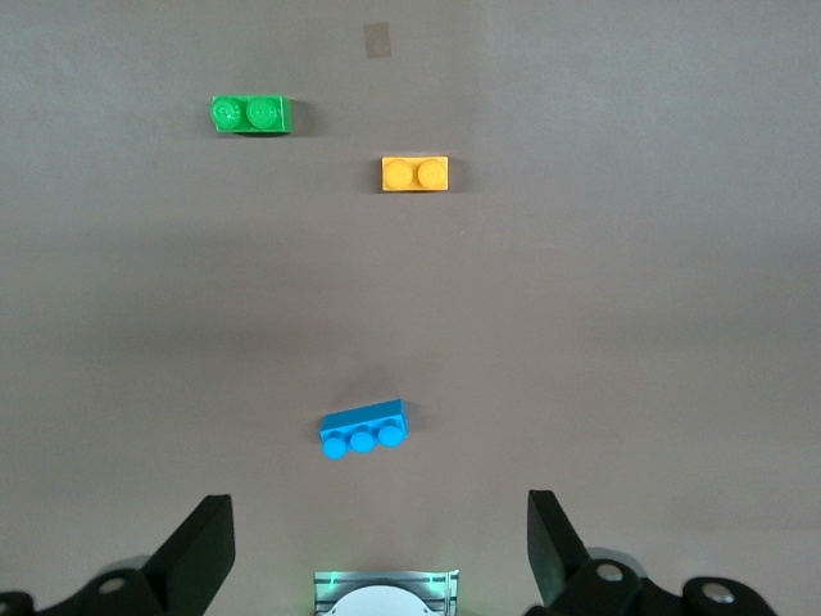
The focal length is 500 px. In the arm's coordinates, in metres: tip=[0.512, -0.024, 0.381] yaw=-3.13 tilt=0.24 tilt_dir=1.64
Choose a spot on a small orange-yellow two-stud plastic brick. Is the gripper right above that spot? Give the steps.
Small orange-yellow two-stud plastic brick: pixel (403, 172)
Going straight down, the gripper lands at: (399, 253)
Offset right in the picture ≈ 0.007 m
Offset up in the picture ≈ 0.086 m
Picture right, in the arm's axes = (cos(yaw), sin(yaw)) = (cos(-3.13), sin(-3.13)) = (-1.000, -0.012)
Picture up, in the arm's axes = (-sin(yaw), cos(yaw)) = (0.012, -1.000)
Move = offset right · picture right + offset up · picture up = 0.007 · (-1.000, -0.012) + 0.086 · (0.012, -1.000) = (-0.006, -0.086) m
Goal = tip + move = (0.512, -0.024) + (-0.006, -0.086) = (0.506, -0.110) m
Length of the move = √((-0.006)² + (-0.086)²) = 0.086 m
Lined up (within 0.02 m)? 0.086 ≥ 0.02, so no
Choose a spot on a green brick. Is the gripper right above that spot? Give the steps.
Green brick: pixel (235, 112)
Going straight down, the gripper lands at: (399, 253)
Offset right in the picture ≈ -0.140 m
Offset up in the picture ≈ 0.142 m
Picture right, in the arm's axes = (cos(yaw), sin(yaw)) = (cos(-3.13), sin(-3.13)) = (-1.000, -0.012)
Picture up, in the arm's axes = (-sin(yaw), cos(yaw)) = (0.012, -1.000)
Move = offset right · picture right + offset up · picture up = -0.140 · (-1.000, -0.012) + 0.142 · (0.012, -1.000) = (0.142, -0.140) m
Goal = tip + move = (0.512, -0.024) + (0.142, -0.140) = (0.654, -0.164) m
Length of the move = √(0.142² + (-0.140)²) = 0.199 m
Lined up (within 0.02 m)? 0.199 ≥ 0.02, so no
